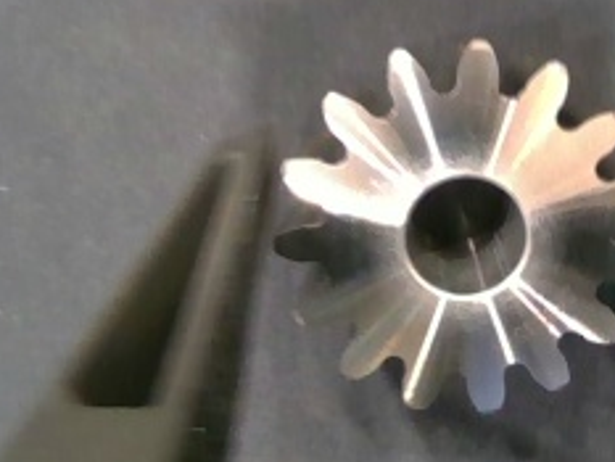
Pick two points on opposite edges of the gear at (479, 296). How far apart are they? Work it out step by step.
Actual span ≈ 4.2 cm
Opposite edges: (456, 88), (493, 411)
Span in the image = √((493 - 456)² + (411 - 88)²) = 325 px
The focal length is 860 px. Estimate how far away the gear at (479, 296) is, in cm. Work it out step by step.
Depth = focal length × actual span / span in the image = 860 × 4.2 / 325 = 11.1 cm
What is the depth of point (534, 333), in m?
0.110
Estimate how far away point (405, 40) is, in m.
0.140
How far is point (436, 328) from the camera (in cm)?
11.0
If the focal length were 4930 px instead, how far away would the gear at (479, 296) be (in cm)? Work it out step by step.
Depth = focal length × actual span / span in the image = 4930 × 4.2 / 325 = 63.7 cm
